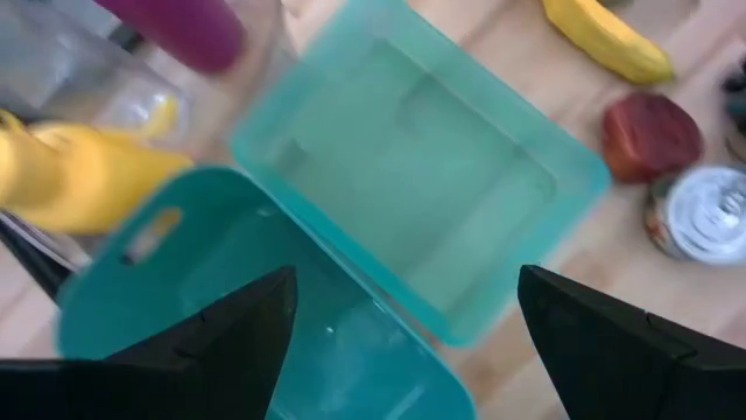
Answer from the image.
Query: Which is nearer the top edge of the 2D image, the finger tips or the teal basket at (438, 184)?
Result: The teal basket at (438, 184)
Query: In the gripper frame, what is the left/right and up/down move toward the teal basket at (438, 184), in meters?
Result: Right: 0.048 meters, down: 0.042 meters
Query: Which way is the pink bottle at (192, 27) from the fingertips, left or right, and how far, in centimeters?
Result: Left: 15.9 centimeters
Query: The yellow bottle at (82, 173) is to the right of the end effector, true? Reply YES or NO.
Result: NO
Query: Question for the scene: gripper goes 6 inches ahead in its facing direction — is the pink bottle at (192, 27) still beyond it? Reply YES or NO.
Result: YES
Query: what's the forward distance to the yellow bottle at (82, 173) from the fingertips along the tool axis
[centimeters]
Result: 12.9 centimeters
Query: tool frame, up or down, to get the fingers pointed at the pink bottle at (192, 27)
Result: Up
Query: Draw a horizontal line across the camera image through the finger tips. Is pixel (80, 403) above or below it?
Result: Below
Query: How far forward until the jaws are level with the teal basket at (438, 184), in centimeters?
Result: 25.0 centimeters
